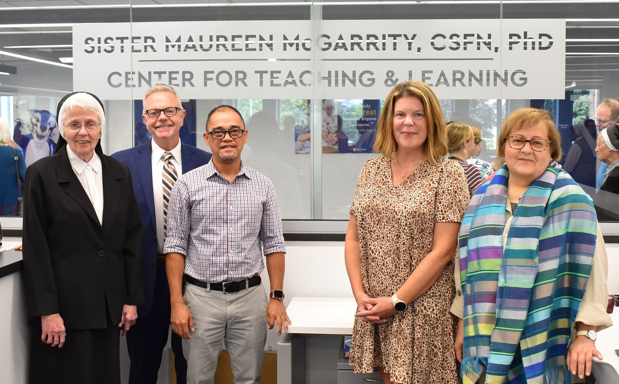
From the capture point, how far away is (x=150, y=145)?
9.39 feet

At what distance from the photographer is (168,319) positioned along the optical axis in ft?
9.18

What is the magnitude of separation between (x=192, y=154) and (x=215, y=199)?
0.49m

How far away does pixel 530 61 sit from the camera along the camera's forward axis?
386 cm

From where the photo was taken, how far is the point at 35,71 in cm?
423

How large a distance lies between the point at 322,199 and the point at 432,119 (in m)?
1.91

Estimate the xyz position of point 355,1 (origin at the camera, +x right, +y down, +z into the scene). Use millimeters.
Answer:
(335, -1385, 3953)

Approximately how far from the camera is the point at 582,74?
3.87m

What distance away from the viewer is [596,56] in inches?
153

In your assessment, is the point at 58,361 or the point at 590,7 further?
the point at 590,7

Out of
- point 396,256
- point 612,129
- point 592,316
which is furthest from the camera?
point 612,129

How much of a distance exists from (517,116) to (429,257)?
605mm

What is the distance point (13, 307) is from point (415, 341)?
1.59 m

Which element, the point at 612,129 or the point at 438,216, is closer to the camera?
the point at 438,216

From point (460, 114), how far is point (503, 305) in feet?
7.53

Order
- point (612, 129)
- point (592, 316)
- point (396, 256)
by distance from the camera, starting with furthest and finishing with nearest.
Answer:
point (612, 129)
point (396, 256)
point (592, 316)

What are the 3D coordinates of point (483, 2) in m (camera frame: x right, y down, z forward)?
(1.24, -1.36, 3.90)

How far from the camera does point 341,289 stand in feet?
11.7

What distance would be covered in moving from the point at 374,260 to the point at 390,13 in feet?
7.81

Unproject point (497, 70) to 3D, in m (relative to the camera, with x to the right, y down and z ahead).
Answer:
(1.34, -0.87, 3.88)

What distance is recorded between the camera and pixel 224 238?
2467 mm

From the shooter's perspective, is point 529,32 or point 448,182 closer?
point 448,182

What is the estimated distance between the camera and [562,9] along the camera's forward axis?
387 centimetres
